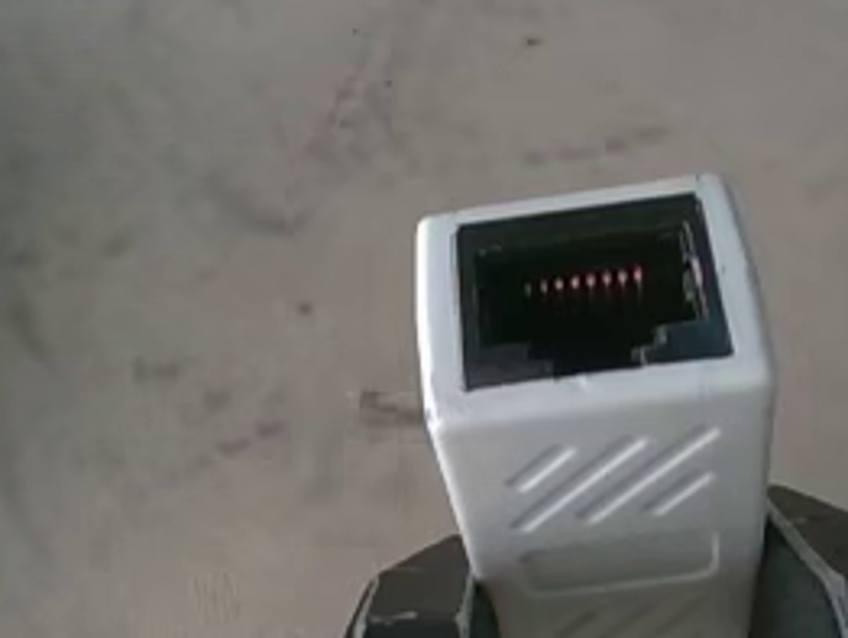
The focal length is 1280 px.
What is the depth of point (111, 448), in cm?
13.5
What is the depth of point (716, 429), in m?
0.080
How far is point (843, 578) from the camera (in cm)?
8.1
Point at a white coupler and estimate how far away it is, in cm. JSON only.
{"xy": [597, 412], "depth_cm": 7.8}
